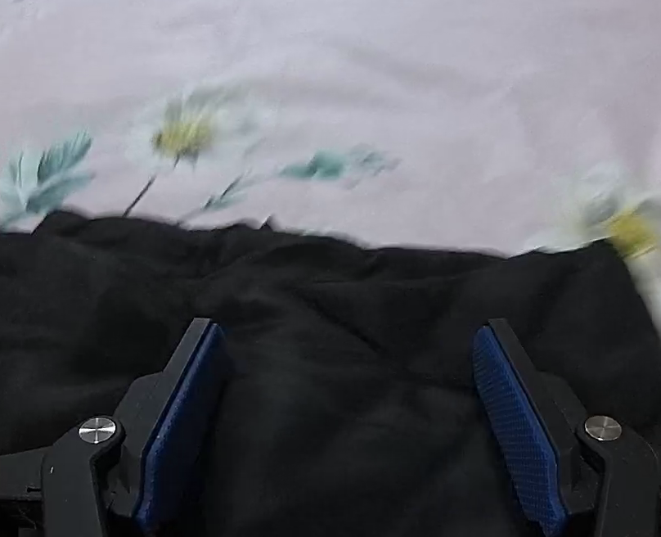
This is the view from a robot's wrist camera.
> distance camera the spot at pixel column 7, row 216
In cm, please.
28.6 centimetres
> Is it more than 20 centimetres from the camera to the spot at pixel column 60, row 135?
yes
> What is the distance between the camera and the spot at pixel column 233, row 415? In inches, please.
4.3 inches
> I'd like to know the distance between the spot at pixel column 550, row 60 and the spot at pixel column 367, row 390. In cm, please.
30.8 centimetres
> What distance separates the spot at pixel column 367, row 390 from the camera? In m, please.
0.117 metres
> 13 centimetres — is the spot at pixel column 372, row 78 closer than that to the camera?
no
